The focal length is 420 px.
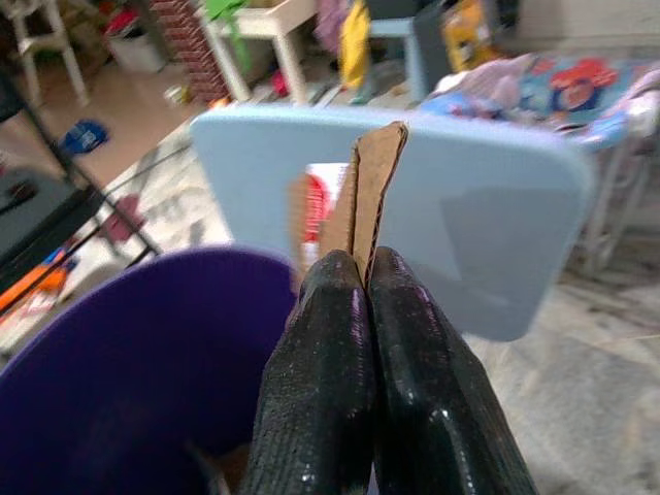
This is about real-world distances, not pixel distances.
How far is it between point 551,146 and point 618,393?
694 millimetres

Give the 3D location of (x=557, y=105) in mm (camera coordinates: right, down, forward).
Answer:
(571, -346, 1050)

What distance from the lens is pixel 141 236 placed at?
1009mm

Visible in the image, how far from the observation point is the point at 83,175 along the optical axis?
35.90 inches

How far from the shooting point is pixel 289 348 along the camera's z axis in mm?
64

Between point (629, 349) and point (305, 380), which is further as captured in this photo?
point (629, 349)

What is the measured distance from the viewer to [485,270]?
0.305 meters

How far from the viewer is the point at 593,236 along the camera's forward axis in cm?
79.3

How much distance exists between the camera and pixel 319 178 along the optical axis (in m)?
0.164

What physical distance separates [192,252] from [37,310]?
1267 mm

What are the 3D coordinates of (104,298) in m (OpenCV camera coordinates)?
(-0.177, 0.044, 0.326)

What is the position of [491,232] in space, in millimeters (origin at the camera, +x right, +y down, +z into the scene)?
(110, -7, 285)

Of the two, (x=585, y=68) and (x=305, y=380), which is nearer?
(x=305, y=380)

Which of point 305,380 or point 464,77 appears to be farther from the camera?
point 464,77

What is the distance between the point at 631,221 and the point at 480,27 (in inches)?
27.81

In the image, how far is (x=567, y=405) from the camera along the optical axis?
734mm

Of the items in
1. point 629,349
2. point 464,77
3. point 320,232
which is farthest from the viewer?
point 464,77

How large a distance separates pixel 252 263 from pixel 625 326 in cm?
80.6

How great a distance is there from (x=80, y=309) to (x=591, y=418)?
78.7cm

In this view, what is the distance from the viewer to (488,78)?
101.8 cm

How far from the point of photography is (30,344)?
1.002 feet

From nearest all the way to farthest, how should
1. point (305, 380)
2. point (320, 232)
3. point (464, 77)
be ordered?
1. point (305, 380)
2. point (320, 232)
3. point (464, 77)

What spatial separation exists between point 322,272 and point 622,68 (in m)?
1.233
